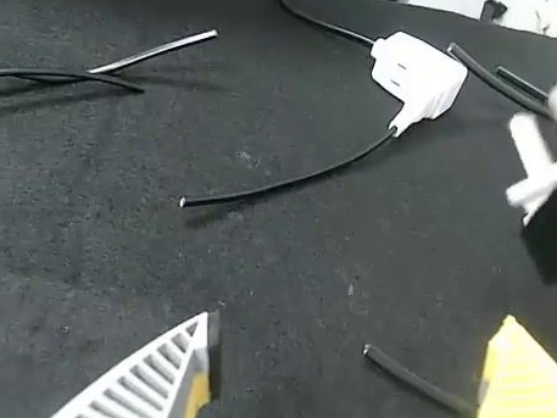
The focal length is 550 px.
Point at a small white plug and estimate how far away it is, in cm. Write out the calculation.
Position in the image: (424, 78)
Opposite edges: (404, 33), (435, 116)
Span in the image = sqrt((435 - 404)^2 + (116 - 33)^2) = 89 px
Physical span ≈ 5.3 cm
Distance = focal length * physical span / span in the image = 550 * 5.3 / 89 = 32.8 cm
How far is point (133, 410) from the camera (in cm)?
9.9
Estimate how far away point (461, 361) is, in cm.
22.1
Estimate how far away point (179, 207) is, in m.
0.244
